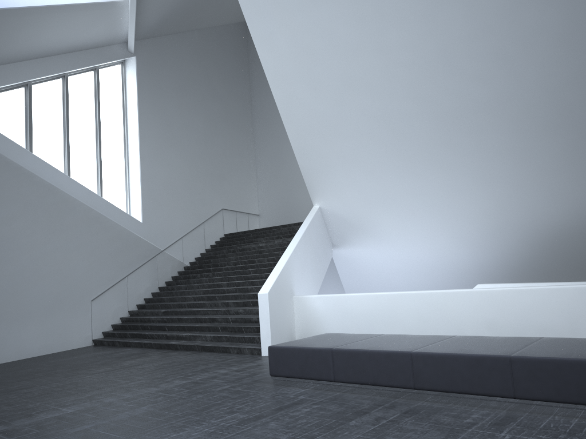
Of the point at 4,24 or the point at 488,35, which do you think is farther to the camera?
the point at 4,24

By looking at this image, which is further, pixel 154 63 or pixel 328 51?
pixel 154 63

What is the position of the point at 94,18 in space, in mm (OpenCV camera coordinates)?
(-5594, -5659, 14276)

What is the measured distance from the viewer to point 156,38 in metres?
18.9

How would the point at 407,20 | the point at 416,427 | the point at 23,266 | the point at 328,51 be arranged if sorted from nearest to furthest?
the point at 416,427 < the point at 407,20 < the point at 328,51 < the point at 23,266

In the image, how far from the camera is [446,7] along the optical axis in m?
8.72

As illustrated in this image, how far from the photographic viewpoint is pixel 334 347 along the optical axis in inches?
270

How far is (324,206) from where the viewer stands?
1592cm

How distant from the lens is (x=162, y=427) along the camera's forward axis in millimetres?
5607

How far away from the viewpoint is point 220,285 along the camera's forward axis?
1546cm

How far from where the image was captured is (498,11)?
8319mm

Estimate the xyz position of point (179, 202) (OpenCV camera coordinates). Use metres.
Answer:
(-4.26, -0.66, 19.13)

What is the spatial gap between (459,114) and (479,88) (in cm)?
82

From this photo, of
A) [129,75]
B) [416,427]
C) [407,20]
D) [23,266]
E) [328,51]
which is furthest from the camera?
[129,75]

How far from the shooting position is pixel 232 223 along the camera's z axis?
2254 centimetres

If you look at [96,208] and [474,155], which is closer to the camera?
[474,155]

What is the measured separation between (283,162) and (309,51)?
12993 mm

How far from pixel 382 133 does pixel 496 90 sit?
3.03 meters

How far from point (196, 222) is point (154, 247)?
284 centimetres

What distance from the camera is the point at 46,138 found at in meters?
14.6

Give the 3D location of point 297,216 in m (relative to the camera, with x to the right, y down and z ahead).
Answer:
(0.20, -0.15, 23.40)

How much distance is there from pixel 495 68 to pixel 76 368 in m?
9.95

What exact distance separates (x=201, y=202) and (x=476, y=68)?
13355 mm
